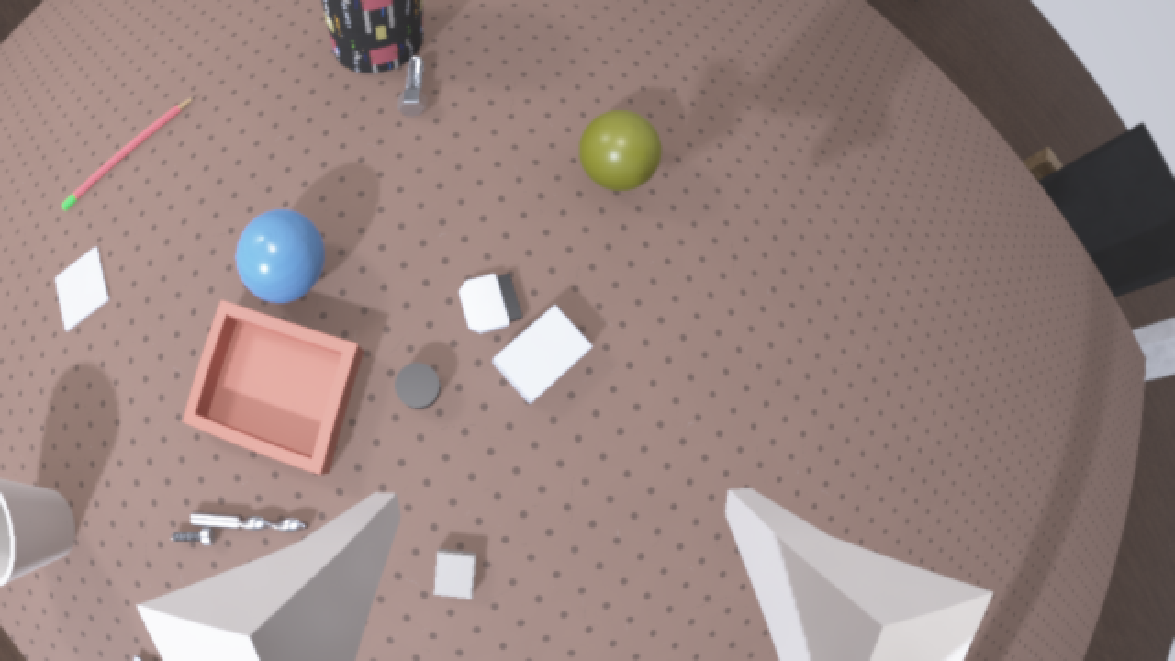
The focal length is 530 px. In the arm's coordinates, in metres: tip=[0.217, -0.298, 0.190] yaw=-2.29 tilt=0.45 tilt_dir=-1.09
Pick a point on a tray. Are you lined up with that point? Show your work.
Tray: at (274, 386)
Where the gripper would land: (510, 477)
Offset right in the image ≈ -0.150 m
Offset up in the image ≈ 0.051 m
Image right, in the arm's axes = (cos(yaw), sin(yaw)) = (cos(-2.29), sin(-2.29)) = (-0.659, -0.752)
Image up, in the arm's axes = (-sin(yaw), cos(yaw)) = (0.752, -0.659)
Move = offset right × image right + offset up × image up = -0.150 × (-0.659, -0.752) + 0.051 × (0.752, -0.659) = (0.137, 0.079) m
Goal = tip + move = (0.217, -0.298) + (0.137, 0.079) = (0.354, -0.219) m
Distance to move = √(0.137² + 0.079²) = 0.158 m
Lined up (within 0.02 m)? 0.158 ≥ 0.02, so no
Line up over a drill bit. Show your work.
Drill bit: at (245, 522)
Where the gripper would land: (510, 477)
Offset right in the image ≈ -0.167 m
Offset up in the image ≈ -0.035 m
Image right, in the arm's axes = (cos(yaw), sin(yaw)) = (cos(-2.29), sin(-2.29)) = (-0.659, -0.752)
Image up, in the arm's axes = (-sin(yaw), cos(yaw)) = (0.752, -0.659)
Move = offset right × image right + offset up × image up = -0.167 × (-0.659, -0.752) + (-0.035) × (0.752, -0.659) = (0.084, 0.149) m
Goal = tip + move = (0.217, -0.298) + (0.084, 0.149) = (0.301, -0.149) m
Distance to move = √(0.084² + 0.149²) = 0.171 m
Lined up before the move (within 0.02 m)? 0.171 ≥ 0.02, so no
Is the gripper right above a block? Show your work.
Block: at (454, 573)
Where the gripper would land: (510, 477)
Offset right in the image ≈ -0.036 m
Offset up in the image ≈ -0.058 m
Image right, in the arm's axes = (cos(yaw), sin(yaw)) = (cos(-2.29), sin(-2.29)) = (-0.659, -0.752)
Image up, in the arm's axes = (-sin(yaw), cos(yaw)) = (0.752, -0.659)
Move = offset right × image right + offset up × image up = -0.036 × (-0.659, -0.752) + (-0.058) × (0.752, -0.659) = (-0.020, 0.065) m
Goal = tip + move = (0.217, -0.298) + (-0.020, 0.065) = (0.197, -0.233) m
Distance to move = √((-0.020)² + 0.065²) = 0.068 m
Lined up (within 0.02 m)? 0.068 ≥ 0.02, so no
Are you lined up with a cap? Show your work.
Cap: at (417, 386)
Where the gripper would land: (510, 477)
Offset right in the image ≈ -0.056 m
Offset up in the image ≈ 0.053 m
Image right, in the arm's axes = (cos(yaw), sin(yaw)) = (cos(-2.29), sin(-2.29)) = (-0.659, -0.752)
Image up, in the arm's axes = (-sin(yaw), cos(yaw)) = (0.752, -0.659)
Move = offset right × image right + offset up × image up = -0.056 × (-0.659, -0.752) + 0.053 × (0.752, -0.659) = (0.077, 0.007) m
Goal = tip + move = (0.217, -0.298) + (0.077, 0.007) = (0.294, -0.291) m
Distance to move = √(0.077² + 0.007²) = 0.077 m
Lined up (within 0.02 m)? 0.077 ≥ 0.02, so no
